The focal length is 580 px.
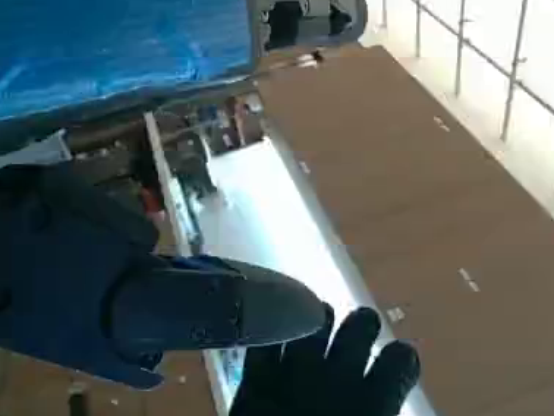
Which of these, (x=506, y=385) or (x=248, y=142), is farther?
(x=248, y=142)

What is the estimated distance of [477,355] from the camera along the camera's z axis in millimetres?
1991

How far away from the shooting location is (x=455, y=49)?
3599 mm

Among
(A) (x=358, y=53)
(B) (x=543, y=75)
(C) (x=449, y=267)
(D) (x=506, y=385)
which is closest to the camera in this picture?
(D) (x=506, y=385)

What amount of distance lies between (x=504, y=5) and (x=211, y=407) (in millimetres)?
2604

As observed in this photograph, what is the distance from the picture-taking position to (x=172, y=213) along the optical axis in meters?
2.991

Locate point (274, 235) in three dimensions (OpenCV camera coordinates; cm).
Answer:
(-1.2, 13.8, 294.9)

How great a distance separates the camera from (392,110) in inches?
123.47

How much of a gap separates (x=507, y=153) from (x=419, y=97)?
563mm

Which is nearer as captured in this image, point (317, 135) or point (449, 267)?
point (449, 267)

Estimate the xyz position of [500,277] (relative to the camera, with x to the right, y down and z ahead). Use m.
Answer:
(0.856, 0.266, 2.212)

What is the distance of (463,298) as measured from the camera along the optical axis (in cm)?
217.3

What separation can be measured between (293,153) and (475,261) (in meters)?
1.115

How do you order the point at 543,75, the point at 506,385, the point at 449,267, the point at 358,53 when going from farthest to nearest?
the point at 358,53 > the point at 543,75 > the point at 449,267 > the point at 506,385

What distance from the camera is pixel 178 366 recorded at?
87.36 inches

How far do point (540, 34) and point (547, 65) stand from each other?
0.164 meters

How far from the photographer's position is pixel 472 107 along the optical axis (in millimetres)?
3430

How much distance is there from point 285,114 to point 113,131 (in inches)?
43.01

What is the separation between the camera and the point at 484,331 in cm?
205.3

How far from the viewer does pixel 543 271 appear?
220.3 centimetres

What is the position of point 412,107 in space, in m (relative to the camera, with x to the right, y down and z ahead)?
(0.736, -0.546, 3.126)

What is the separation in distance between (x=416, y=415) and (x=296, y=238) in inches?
44.88
